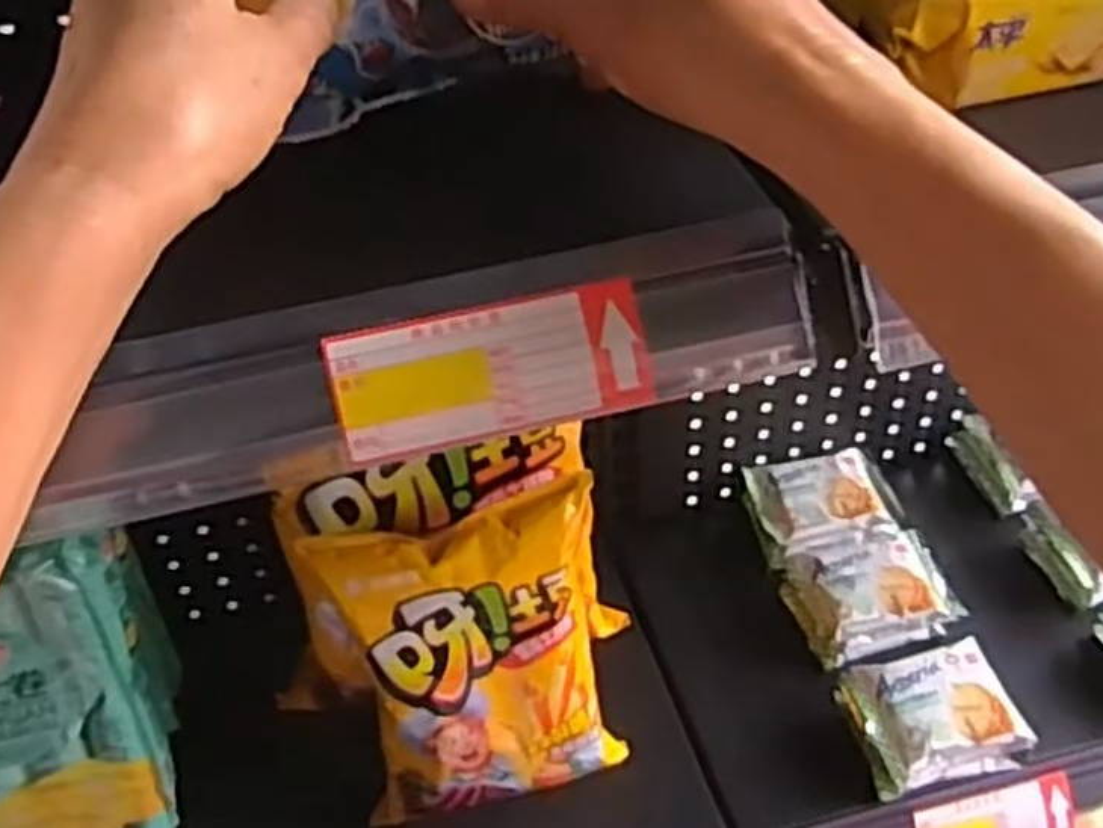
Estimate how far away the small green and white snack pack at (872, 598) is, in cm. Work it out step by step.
Edges: (794, 618), (940, 569)
True size ≈ 9.9 cm
Size in the image = √((940 − 794)² + (618 − 569)²) = 154 px
Focal length ≈ 1120 px
Distance from the camera = focal length × true size ÷ size in the image = 1120 × 9.9 ÷ 154 = 72.0 cm
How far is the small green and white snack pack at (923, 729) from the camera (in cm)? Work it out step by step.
Edges: (836, 677), (1036, 744)
True size ≈ 12.3 cm
Size in the image = √((1036 − 836)² + (744 − 677)²) = 211 px
Distance from the camera = focal length × true size ÷ size in the image = 1120 × 12.3 ÷ 211 = 65.3 cm
